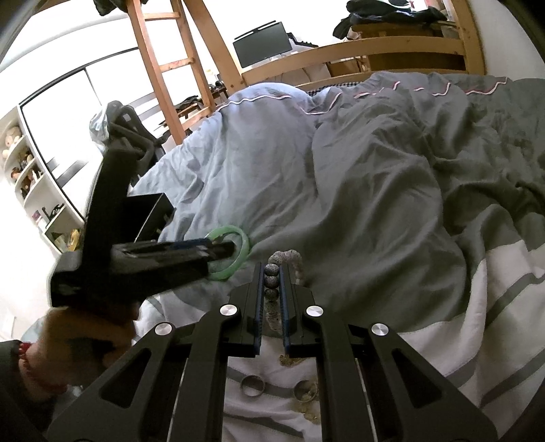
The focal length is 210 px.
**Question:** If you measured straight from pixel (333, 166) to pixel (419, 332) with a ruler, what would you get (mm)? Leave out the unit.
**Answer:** 168

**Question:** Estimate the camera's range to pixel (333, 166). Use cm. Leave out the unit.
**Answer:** 20.2

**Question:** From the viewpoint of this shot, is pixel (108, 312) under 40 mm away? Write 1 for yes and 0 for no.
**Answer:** 0

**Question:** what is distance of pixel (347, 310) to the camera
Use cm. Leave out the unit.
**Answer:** 12.9

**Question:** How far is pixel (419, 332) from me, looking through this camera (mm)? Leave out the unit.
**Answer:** 79

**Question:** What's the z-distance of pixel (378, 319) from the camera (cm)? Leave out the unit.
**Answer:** 11.2

